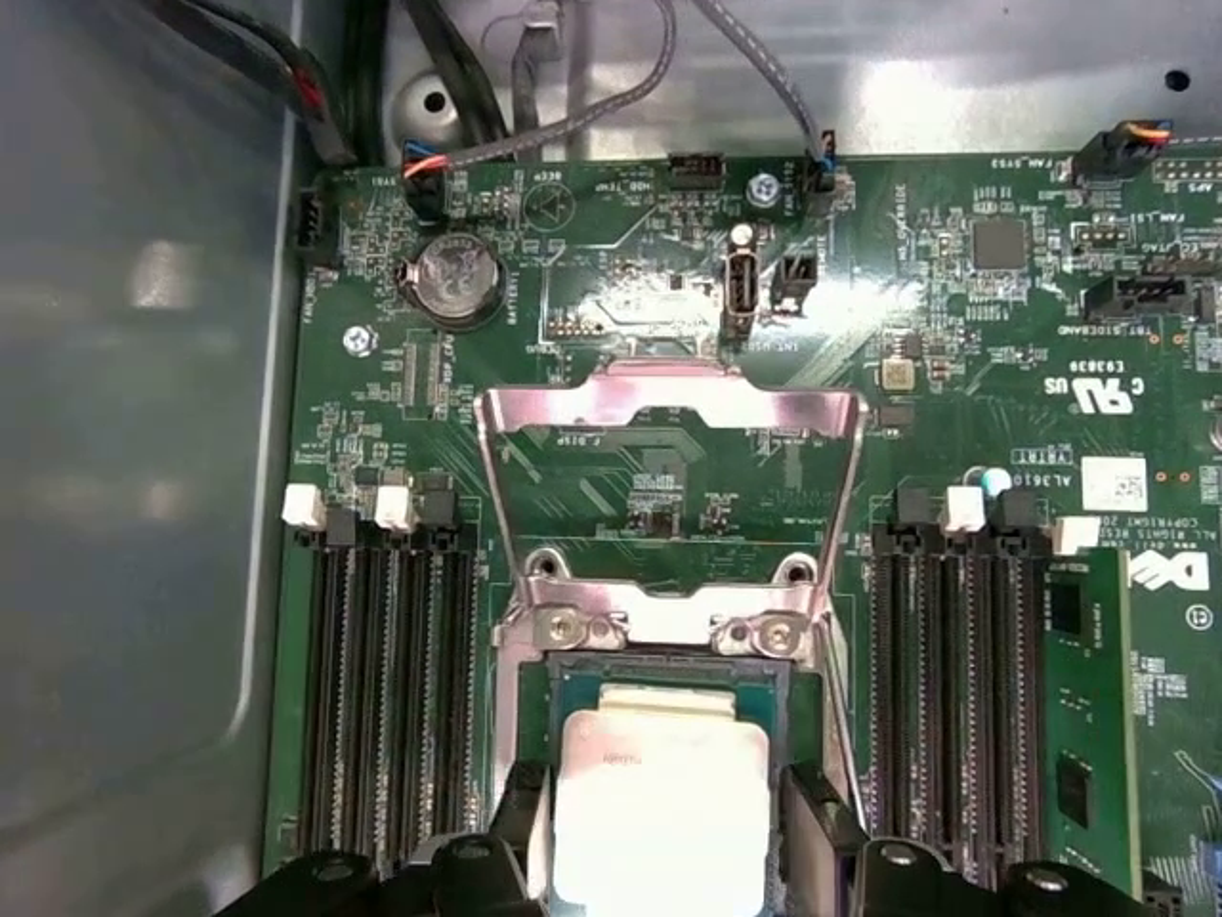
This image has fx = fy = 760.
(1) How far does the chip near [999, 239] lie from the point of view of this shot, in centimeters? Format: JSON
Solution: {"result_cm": 16.8}
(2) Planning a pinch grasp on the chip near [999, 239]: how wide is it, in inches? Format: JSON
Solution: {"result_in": 0.4}
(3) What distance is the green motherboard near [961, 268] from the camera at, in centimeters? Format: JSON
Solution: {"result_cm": 16.9}
